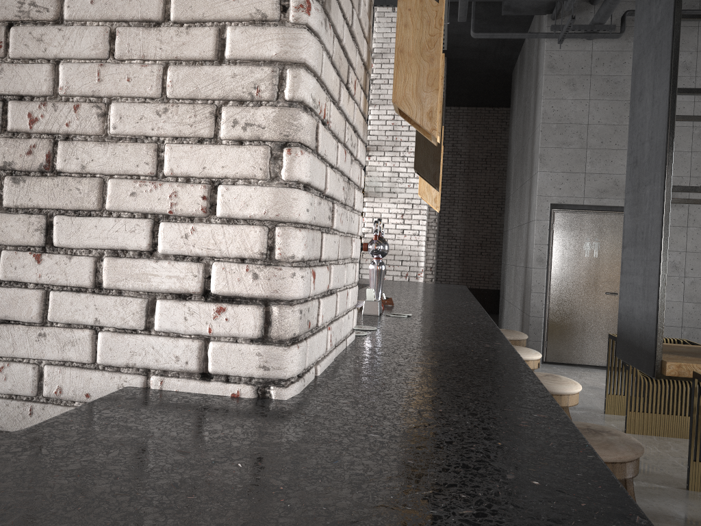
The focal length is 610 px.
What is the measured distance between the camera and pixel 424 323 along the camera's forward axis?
231 centimetres

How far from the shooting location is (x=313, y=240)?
1164 millimetres

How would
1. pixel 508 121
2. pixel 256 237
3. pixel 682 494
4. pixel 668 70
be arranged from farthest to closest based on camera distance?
pixel 508 121
pixel 668 70
pixel 682 494
pixel 256 237

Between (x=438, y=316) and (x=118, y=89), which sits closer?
(x=118, y=89)

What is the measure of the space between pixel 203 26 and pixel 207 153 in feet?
0.74

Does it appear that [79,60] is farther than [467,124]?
No

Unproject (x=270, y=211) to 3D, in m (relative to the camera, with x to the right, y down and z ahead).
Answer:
(-0.14, -0.07, 1.04)

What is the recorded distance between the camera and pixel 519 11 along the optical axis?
7724 mm

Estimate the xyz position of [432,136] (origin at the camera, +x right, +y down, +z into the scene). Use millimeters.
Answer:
(227, -313, 1668)

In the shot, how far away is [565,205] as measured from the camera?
25.9 feet

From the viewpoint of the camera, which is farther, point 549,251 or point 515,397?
point 549,251

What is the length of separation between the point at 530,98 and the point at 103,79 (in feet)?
28.6

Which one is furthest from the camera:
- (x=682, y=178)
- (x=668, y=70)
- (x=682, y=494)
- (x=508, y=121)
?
(x=508, y=121)

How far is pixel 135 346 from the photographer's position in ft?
3.54

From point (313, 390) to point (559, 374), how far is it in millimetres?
6780

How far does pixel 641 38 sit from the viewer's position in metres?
4.52

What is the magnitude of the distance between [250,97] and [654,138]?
380 cm

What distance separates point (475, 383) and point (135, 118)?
843mm

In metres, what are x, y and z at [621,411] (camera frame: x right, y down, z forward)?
(2.43, 1.44, 5.44)

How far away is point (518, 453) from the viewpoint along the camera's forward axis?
0.83 m

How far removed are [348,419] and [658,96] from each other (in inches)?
156

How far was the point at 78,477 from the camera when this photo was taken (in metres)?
0.66

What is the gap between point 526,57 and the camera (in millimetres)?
9702
